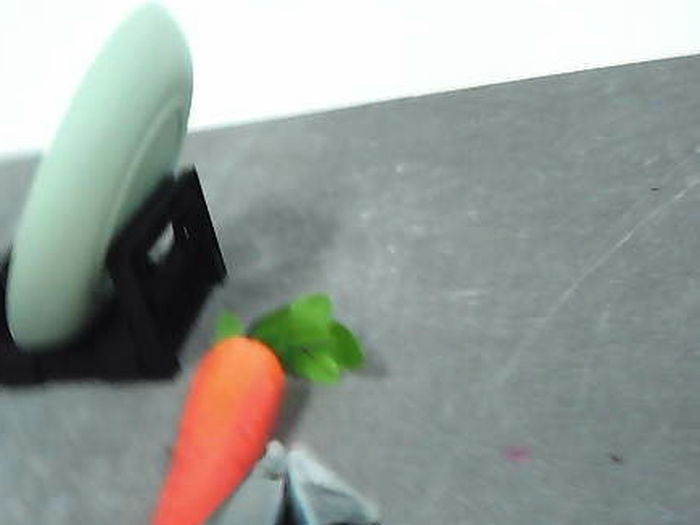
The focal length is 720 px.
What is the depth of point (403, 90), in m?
0.736
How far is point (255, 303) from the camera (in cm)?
45.5
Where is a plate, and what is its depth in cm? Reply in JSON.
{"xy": [119, 137], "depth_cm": 33.3}
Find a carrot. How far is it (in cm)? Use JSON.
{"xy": [234, 401], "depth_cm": 31.9}
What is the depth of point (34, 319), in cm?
36.5
